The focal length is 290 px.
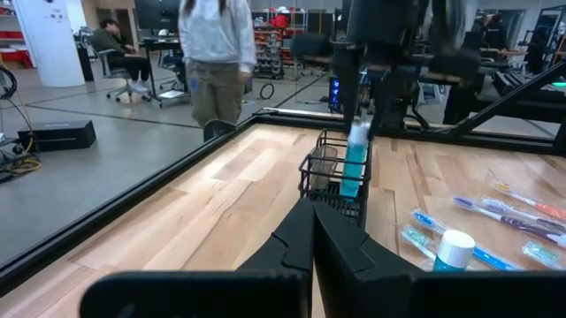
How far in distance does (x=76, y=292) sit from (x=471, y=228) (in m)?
0.520

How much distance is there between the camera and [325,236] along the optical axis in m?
0.081

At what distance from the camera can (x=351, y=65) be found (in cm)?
30.0

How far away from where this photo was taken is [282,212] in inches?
17.90

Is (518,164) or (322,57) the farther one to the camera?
(518,164)

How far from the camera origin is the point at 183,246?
0.375 meters

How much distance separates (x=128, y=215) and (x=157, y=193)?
70mm

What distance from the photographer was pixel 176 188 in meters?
0.511

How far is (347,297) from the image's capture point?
6.4cm

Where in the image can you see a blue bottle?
(356,163)

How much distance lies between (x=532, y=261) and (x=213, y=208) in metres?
0.443

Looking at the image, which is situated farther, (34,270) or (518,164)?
(518,164)

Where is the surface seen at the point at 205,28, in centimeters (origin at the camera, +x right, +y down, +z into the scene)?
(-43.0, -71.5, 153.0)

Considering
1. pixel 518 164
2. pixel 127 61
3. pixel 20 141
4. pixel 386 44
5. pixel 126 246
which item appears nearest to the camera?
pixel 386 44

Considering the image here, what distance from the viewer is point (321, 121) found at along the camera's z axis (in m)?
0.881

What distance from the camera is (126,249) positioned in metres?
0.366

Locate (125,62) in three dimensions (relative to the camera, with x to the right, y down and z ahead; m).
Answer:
(-2.112, -1.310, 3.737)

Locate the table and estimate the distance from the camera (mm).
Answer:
(221,190), 514 mm

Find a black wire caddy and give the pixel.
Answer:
[329, 171]

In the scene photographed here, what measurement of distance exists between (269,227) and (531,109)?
1085 mm
